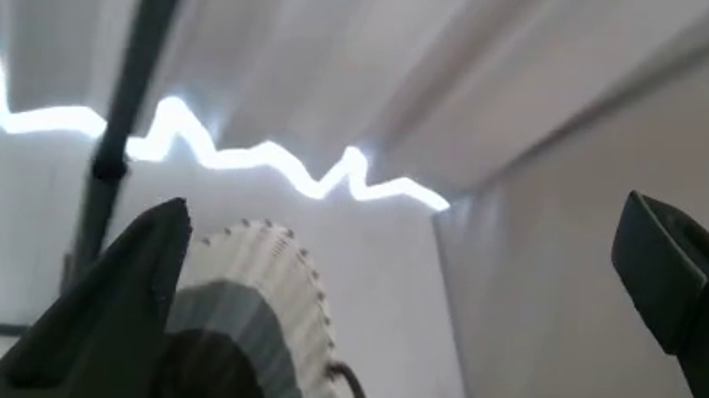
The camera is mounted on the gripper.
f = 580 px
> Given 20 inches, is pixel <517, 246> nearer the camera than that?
no
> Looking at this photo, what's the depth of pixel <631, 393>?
The z-distance from the camera to pixel <631, 393> is 1021 millimeters.
